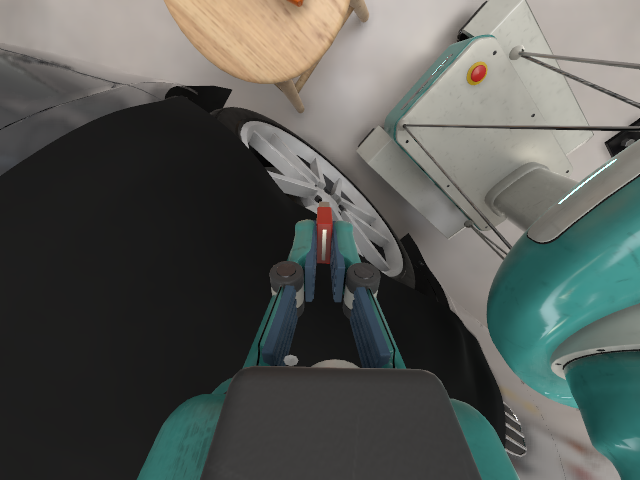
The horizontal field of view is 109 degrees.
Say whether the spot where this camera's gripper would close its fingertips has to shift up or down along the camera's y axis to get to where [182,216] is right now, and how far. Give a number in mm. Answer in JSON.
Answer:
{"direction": "up", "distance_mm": 29}

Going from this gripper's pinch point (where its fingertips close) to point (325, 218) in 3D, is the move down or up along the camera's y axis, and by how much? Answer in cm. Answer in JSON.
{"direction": "up", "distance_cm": 1.8}

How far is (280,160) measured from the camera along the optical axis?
574 millimetres

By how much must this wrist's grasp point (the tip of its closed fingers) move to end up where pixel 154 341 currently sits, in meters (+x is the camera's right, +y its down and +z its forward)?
(-0.148, 0.084, 0.067)

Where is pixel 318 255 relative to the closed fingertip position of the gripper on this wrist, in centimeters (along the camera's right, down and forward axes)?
(-0.3, 0.3, 0.4)

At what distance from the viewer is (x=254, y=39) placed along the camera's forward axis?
0.363 meters

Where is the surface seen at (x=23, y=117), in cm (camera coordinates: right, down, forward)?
(-29.1, -12.0, 22.6)

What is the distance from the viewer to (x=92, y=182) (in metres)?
0.205

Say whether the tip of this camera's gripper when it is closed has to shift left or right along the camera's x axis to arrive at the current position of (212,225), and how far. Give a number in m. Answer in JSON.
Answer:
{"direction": "left", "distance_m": 0.109}

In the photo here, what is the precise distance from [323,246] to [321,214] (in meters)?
0.019

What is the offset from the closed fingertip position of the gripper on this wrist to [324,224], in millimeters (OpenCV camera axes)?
(0, -15, -8)

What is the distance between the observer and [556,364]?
0.880 feet

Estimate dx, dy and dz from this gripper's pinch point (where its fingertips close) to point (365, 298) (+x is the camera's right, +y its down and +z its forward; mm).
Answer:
(16, 17, -46)

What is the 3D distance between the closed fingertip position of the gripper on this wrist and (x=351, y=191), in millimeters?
749

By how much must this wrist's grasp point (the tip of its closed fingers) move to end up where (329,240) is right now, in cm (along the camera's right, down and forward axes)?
(0.3, -0.6, -0.2)

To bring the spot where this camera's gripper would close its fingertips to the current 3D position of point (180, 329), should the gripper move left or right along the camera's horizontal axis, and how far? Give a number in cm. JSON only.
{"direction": "left", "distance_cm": 12.9}

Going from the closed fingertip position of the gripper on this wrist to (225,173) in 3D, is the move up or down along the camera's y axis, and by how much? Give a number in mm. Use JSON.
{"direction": "up", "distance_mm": 83}

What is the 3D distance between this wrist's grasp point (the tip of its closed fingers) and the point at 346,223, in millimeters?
21
